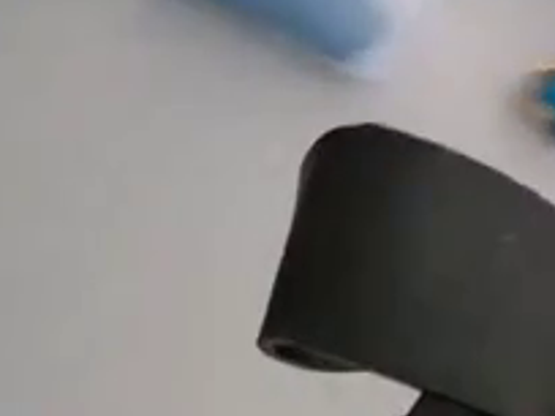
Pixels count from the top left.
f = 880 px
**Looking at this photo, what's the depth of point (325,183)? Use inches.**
3.6 in.

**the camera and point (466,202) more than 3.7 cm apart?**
Yep.

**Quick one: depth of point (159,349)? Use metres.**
0.437 m.

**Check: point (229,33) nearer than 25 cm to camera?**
Nope.

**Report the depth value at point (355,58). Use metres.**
0.600 m.

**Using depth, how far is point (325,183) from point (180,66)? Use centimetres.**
49.6 cm.

